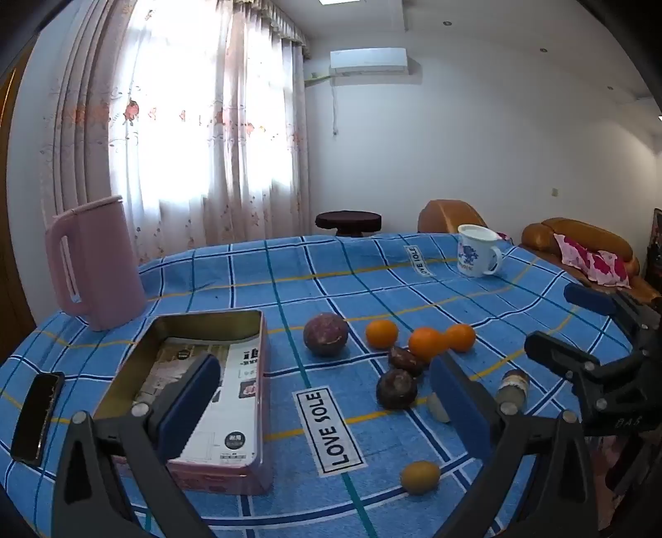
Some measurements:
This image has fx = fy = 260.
I'm trying to tell which is farther from the camera, the small yellow-green fruit at (420, 477) or the surface at (377, 68).
[A] the small yellow-green fruit at (420, 477)
[B] the surface at (377, 68)
B
Is the surface at (392, 164) nearer the camera than the white mug at (476, 250) is?
[A] Yes
[B] No
B
Estimate the real-world distance between the white mug at (476, 250) and the small yellow-green fruit at (420, 477).
[A] 1.39 meters
[B] 0.27 meters
[C] 0.47 meters
[D] 0.80 meters
C
Work out which of the surface at (450, 475) and the surface at (345, 94) is closer to the camera.
[A] the surface at (345, 94)
[B] the surface at (450, 475)
B
Seen from the camera, which is farther off, the surface at (316, 90) or the surface at (229, 198)?
[A] the surface at (229, 198)
[B] the surface at (316, 90)
B
Distance of the surface at (216, 154) from camera < 0.9 meters?
[A] Yes
[B] No
B
Compute the norm of the vector from the surface at (316, 90) to the surface at (377, 68).
[A] 2.75 meters
[B] 0.70 meters
[C] 1.39 meters
[D] 0.36 meters
B
How far is the surface at (229, 198) from the surface at (392, 164)?
[A] 0.89 meters
[B] 1.73 meters
B
